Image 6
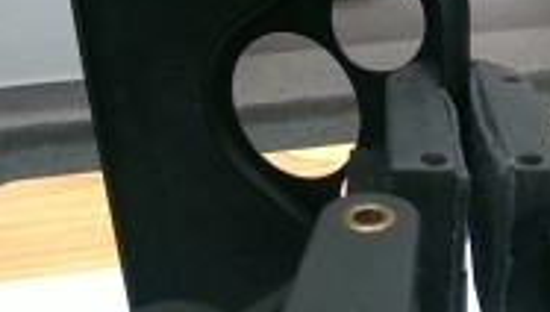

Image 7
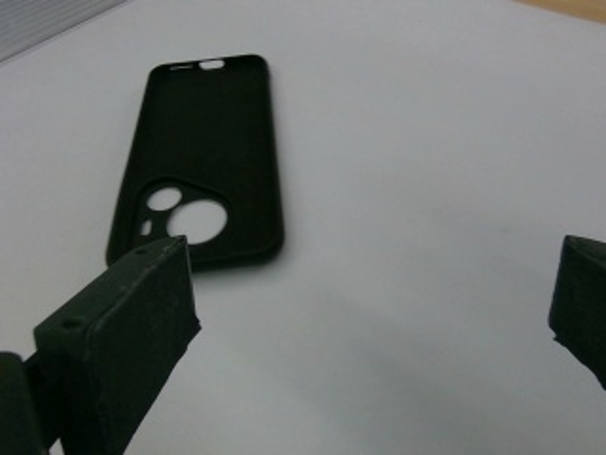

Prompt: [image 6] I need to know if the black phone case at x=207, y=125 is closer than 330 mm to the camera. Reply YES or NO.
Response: YES

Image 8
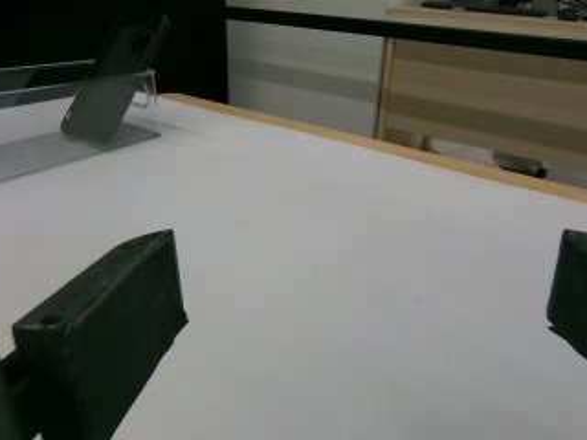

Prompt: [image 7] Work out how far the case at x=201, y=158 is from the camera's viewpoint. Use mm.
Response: 234

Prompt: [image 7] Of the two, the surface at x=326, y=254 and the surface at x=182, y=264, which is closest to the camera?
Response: surface at x=182, y=264

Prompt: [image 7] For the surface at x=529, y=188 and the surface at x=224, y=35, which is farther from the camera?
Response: surface at x=224, y=35

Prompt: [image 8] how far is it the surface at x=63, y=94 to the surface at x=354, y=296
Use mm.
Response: 325

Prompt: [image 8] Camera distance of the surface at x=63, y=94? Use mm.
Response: 381

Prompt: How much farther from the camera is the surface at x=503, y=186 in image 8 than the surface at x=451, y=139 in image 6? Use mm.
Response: 298

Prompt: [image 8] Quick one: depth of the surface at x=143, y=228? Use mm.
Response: 308

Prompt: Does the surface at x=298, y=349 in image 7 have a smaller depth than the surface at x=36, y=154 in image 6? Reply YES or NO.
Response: YES

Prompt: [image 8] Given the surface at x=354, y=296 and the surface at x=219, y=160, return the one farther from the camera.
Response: surface at x=219, y=160

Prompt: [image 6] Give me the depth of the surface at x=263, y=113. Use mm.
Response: 1467

